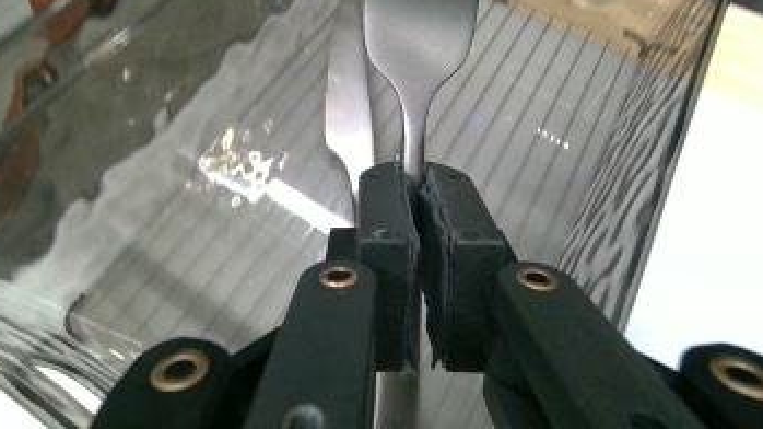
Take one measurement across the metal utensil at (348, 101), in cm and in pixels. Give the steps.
Actual span ≈ 1.9 cm
Edge pixels: (326, 101), (368, 101)
Span in pixels = 368 − 326 = 42 px
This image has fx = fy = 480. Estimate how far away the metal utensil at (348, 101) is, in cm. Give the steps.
Distance from the camera = focal length × actual span / span in pixels = 480 × 1.9 / 42 = 21.7 cm
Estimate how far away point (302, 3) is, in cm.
22.7
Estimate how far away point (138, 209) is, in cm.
19.3
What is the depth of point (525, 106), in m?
0.22
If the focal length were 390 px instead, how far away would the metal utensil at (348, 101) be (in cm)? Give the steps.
Distance from the camera = focal length × actual span / span in pixels = 390 × 1.9 / 42 = 17.6 cm
